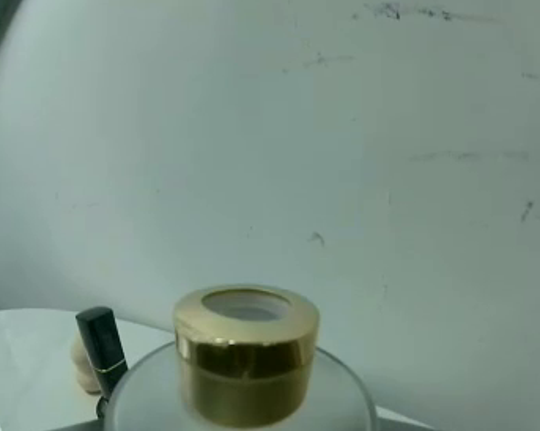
farther from lens, the surface at (118, 156) or the surface at (270, 269): the surface at (118, 156)
real distance the surface at (118, 156) to the surface at (451, 400): 44.8 cm
the surface at (288, 216) depth: 19.8 cm
closer: the surface at (451, 400) or the surface at (82, 252): the surface at (451, 400)
